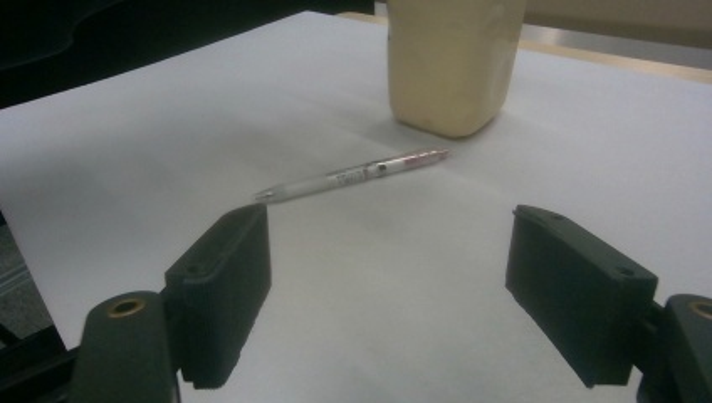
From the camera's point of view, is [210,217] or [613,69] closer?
[210,217]

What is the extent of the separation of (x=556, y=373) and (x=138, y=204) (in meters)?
0.278

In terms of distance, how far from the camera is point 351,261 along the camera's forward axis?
0.693 feet

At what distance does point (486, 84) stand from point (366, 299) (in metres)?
0.180

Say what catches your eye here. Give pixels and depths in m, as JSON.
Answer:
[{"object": "pen", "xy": [353, 177], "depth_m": 0.260}, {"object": "cup", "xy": [449, 69], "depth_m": 0.256}]

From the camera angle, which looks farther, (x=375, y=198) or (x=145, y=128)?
(x=145, y=128)

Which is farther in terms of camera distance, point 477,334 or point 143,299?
point 477,334

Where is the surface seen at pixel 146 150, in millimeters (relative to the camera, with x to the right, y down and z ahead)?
(-183, -47, 320)

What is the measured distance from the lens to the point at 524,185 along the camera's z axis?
25.0cm

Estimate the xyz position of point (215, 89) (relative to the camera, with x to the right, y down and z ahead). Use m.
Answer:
(-0.155, -0.127, 0.406)

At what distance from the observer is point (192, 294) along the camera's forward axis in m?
0.065

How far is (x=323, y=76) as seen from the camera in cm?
41.3

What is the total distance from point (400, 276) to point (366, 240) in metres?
0.033

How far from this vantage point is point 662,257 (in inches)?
7.74

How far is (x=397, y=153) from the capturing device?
0.949ft

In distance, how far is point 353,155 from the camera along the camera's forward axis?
0.960 feet

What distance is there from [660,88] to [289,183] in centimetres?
35.7

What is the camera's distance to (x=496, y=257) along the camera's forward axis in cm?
20.6
